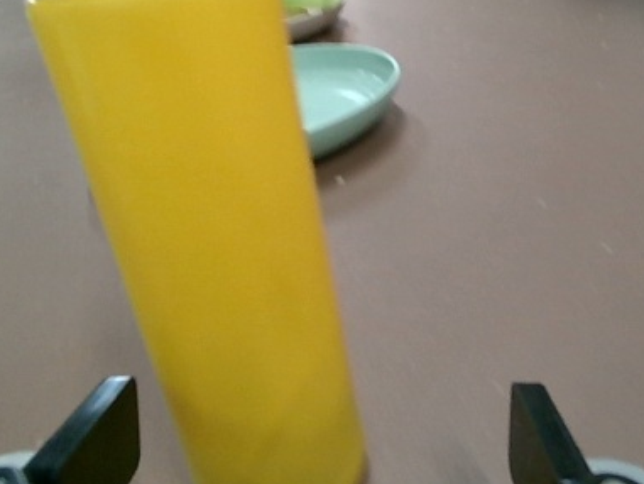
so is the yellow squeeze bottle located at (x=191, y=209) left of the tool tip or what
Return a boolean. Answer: true
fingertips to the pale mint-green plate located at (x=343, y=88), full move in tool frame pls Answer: 0.3 inches left, then 2.9 inches up, then 11.9 inches forward
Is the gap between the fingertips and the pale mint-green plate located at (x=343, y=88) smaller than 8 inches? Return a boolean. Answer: false
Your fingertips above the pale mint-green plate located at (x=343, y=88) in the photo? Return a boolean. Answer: false
